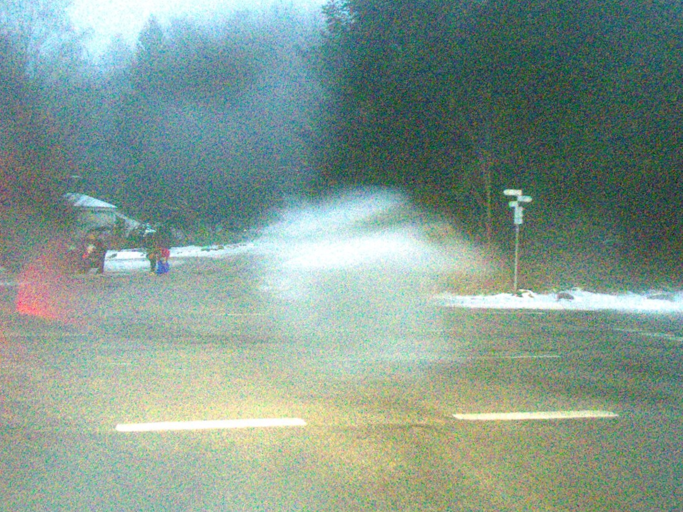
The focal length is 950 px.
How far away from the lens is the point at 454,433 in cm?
757

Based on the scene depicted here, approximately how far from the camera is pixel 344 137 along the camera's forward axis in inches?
1783

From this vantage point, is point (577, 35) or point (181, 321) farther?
point (577, 35)

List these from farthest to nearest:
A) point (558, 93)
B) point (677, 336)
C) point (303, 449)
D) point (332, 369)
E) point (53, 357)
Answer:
1. point (558, 93)
2. point (677, 336)
3. point (53, 357)
4. point (332, 369)
5. point (303, 449)

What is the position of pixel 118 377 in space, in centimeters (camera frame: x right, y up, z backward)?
(-241, -125, -1013)

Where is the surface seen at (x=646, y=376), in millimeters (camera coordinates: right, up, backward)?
(3415, -1291, -10985)

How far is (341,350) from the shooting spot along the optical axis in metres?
12.9

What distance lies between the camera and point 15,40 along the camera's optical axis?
38682 millimetres

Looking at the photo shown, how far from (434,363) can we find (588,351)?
2.77 m

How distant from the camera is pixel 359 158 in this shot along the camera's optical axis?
4000 cm

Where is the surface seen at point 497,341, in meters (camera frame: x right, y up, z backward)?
(2.27, -1.19, -14.11)

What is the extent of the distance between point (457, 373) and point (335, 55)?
1299 inches

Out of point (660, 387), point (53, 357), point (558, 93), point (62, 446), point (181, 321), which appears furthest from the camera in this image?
point (558, 93)

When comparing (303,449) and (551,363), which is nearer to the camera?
(303,449)

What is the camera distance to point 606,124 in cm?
3622

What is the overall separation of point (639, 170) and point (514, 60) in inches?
254

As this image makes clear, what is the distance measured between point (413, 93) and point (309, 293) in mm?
12688

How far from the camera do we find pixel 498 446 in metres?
7.17

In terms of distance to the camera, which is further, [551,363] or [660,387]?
[551,363]

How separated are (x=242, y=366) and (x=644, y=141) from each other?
3118 centimetres

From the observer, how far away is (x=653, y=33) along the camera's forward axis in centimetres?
3761

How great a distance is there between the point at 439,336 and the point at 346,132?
28.2 metres

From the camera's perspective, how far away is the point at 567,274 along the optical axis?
1096 inches
